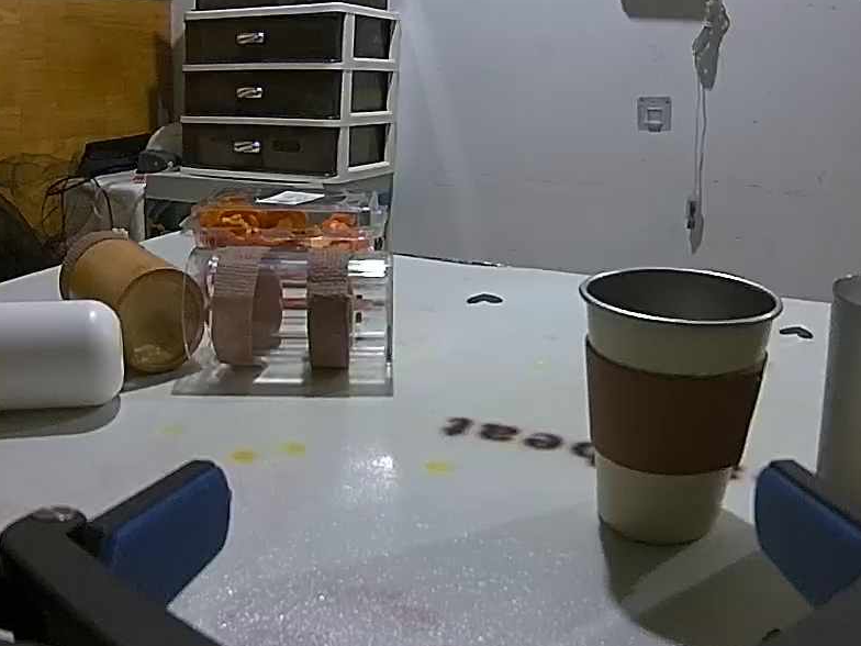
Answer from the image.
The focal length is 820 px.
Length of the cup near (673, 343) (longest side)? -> About 122 millimeters.
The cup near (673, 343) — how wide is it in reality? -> About 67 millimeters across.
